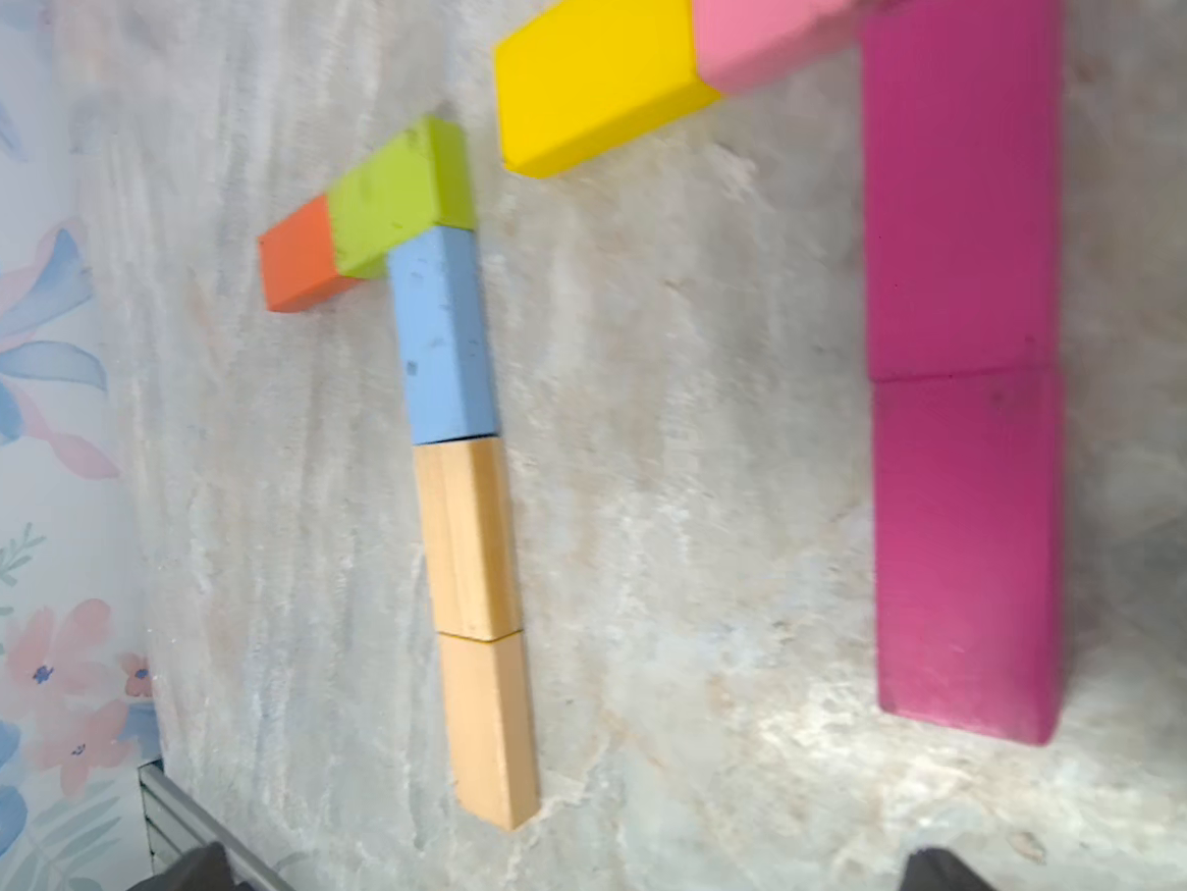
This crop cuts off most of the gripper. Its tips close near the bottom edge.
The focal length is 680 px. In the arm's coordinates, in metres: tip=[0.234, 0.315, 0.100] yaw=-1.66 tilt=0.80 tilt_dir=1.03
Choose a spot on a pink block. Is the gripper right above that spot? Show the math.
Pink block: at (965, 435)
Going straight down, the gripper lands at: (837, 696)
Gap right in the image ≈ 0.025 m
Gap up in the image ≈ 0.057 m
Image right, in the arm's axes = (cos(yaw), sin(yaw)) = (cos(-1.66), sin(-1.66)) = (-0.089, -0.996)
Image up, in the arm's axes = (-sin(yaw), cos(yaw)) = (0.996, -0.089)
Move = gap right × image right + gap up × image up = 0.025 × (-0.089, -0.996) + 0.057 × (0.996, -0.089) = (0.055, -0.030) m
Goal = tip + move = (0.234, 0.315) + (0.055, -0.030) = (0.289, 0.285) m
Length of the move = √(0.055² + (-0.030)²) = 0.063 m
Lined up (within 0.02 m)? 0.063 ≥ 0.02, so no
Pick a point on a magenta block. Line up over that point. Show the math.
Magenta block: at (965, 45)
Going straight down, the gripper lands at: (837, 696)
Gap right in the image ≈ 0.021 m
Gap up in the image ≈ 0.117 m
Image right, in the arm's axes = (cos(yaw), sin(yaw)) = (cos(-1.66), sin(-1.66)) = (-0.089, -0.996)
Image up, in the arm's axes = (-sin(yaw), cos(yaw)) = (0.996, -0.089)
Move = gap right × image right + gap up × image up = 0.021 × (-0.089, -0.996) + 0.117 × (0.996, -0.089) = (0.115, -0.031) m
Goal = tip + move = (0.234, 0.315) + (0.115, -0.031) = (0.349, 0.284) m
Length of the move = √(0.115² + (-0.031)²) = 0.119 m
Lined up to begin with (within 0.02 m)? 0.119 ≥ 0.02, so no
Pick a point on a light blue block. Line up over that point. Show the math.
Light blue block: at (435, 265)
Going straight down, the gripper lands at: (837, 696)
Gap right in the image ≈ -0.125 m
Gap up in the image ≈ 0.099 m
Image right, in the arm's axes = (cos(yaw), sin(yaw)) = (cos(-1.66), sin(-1.66)) = (-0.089, -0.996)
Image up, in the arm's axes = (-sin(yaw), cos(yaw)) = (0.996, -0.089)
Move = gap right × image right + gap up × image up = -0.125 × (-0.089, -0.996) + 0.099 × (0.996, -0.089) = (0.110, 0.116) m
Goal = tip + move = (0.234, 0.315) + (0.110, 0.116) = (0.344, 0.431) m
Length of the move = √(0.110² + 0.116²) = 0.160 m
Lined up to begin with (within 0.02 m)? 0.160 ≥ 0.02, so no
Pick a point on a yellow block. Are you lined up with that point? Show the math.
Yellow block: at (598, 66)
Going straight down, the gripper lands at: (837, 696)
Gap right in the image ≈ -0.058 m
Gap up in the image ≈ 0.135 m
Image right, in the arm's axes = (cos(yaw), sin(yaw)) = (cos(-1.66), sin(-1.66)) = (-0.089, -0.996)
Image up, in the arm's axes = (-sin(yaw), cos(yaw)) = (0.996, -0.089)
Move = gap right × image right + gap up × image up = -0.058 × (-0.089, -0.996) + 0.135 × (0.996, -0.089) = (0.140, 0.046) m
Goal = tip + move = (0.234, 0.315) + (0.140, 0.046) = (0.374, 0.361) m
Length of the move = √(0.140² + 0.046²) = 0.147 m
Lined up (within 0.02 m)? 0.147 ≥ 0.02, so no
